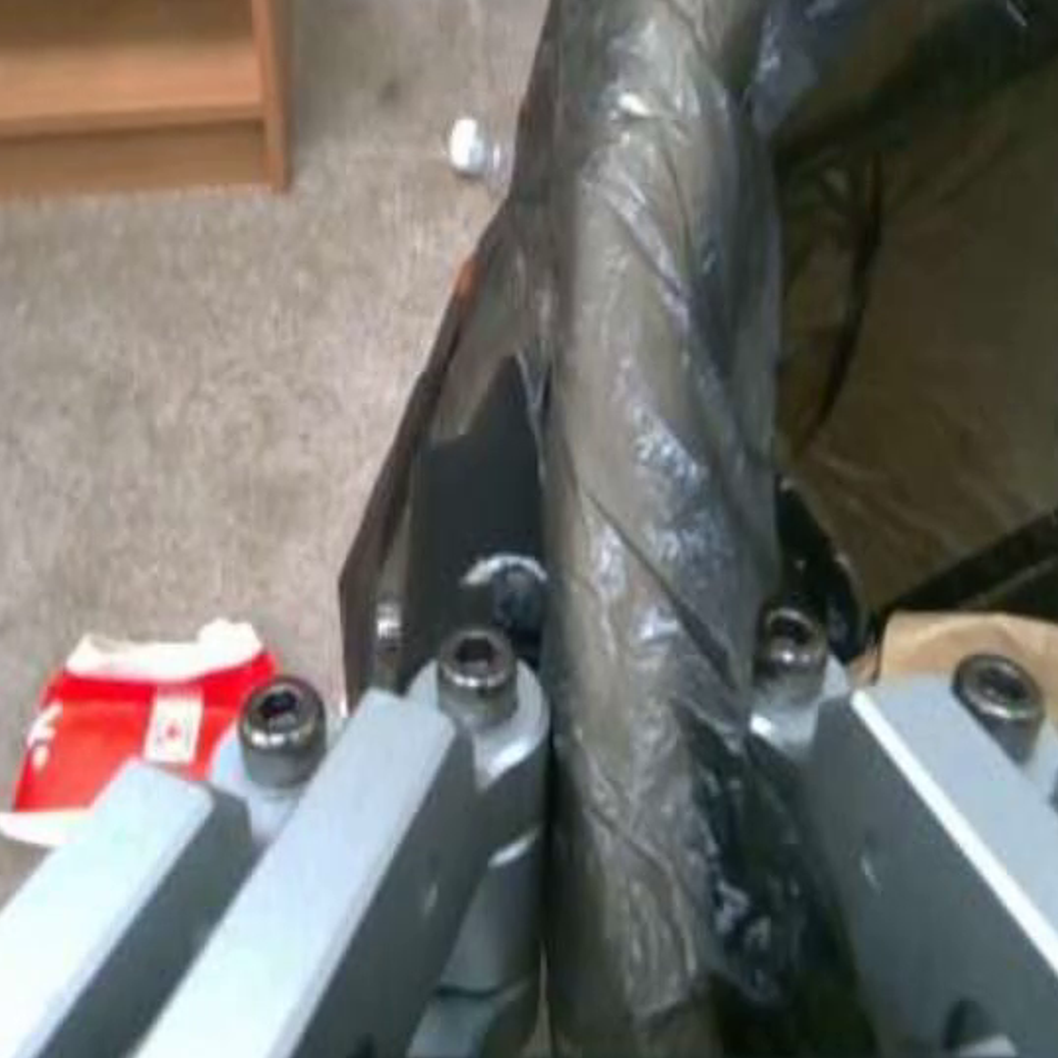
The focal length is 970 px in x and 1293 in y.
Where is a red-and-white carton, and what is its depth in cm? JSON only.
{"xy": [124, 706], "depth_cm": 50.1}
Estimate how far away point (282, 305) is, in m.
0.716
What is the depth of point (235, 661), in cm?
50.0
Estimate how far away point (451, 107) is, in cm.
86.2
